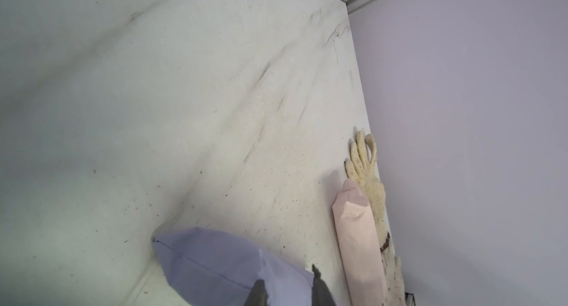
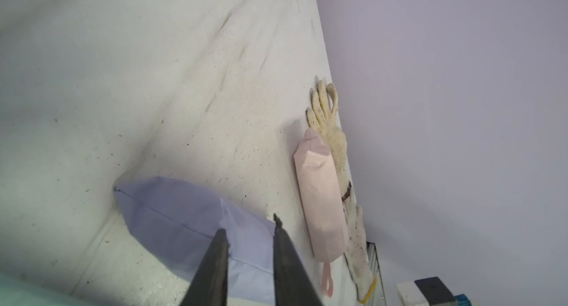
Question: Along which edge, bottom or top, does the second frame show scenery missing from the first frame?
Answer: bottom

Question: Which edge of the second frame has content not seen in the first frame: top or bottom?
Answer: bottom

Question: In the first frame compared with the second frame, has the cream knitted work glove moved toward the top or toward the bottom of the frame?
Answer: toward the bottom

